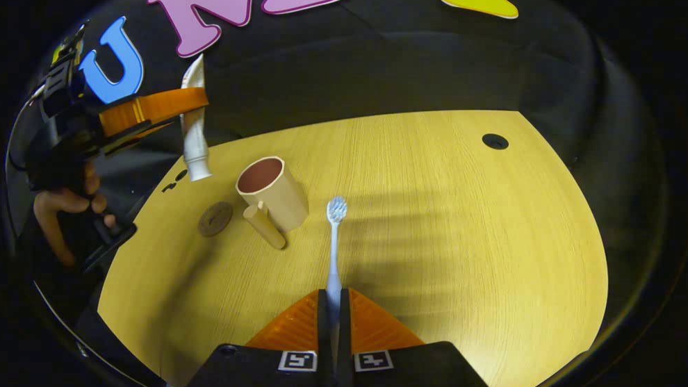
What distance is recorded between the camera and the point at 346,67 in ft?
1.216

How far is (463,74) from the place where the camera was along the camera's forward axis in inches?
13.55

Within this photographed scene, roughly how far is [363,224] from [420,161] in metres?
0.165

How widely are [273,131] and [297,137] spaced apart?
0.310 feet

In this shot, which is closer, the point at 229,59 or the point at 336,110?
the point at 229,59

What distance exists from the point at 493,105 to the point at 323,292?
1.795 ft

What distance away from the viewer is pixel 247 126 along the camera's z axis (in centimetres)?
54.1

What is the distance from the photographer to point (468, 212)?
0.902ft

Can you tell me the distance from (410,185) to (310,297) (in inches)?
10.21

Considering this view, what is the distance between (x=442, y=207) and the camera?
0.294 meters

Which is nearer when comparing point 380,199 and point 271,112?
point 380,199

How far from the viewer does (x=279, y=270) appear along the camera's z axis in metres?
0.287

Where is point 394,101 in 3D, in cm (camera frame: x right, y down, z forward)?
(11.3, -23.1, 44.7)

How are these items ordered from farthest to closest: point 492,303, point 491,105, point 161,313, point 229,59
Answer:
point 491,105, point 229,59, point 161,313, point 492,303

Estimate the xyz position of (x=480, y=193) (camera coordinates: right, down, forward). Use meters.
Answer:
(0.204, -0.001, 0.290)

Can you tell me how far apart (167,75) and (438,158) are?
62.3cm

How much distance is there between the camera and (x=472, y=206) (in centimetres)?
28.0

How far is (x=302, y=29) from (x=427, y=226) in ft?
1.368

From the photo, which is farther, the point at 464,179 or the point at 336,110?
the point at 336,110

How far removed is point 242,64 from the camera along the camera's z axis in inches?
13.69

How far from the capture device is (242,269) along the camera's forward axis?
0.300 m

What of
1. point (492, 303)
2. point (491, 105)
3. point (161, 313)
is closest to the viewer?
point (492, 303)

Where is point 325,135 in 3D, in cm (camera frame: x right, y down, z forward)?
(-4.2, -15.6, 50.7)
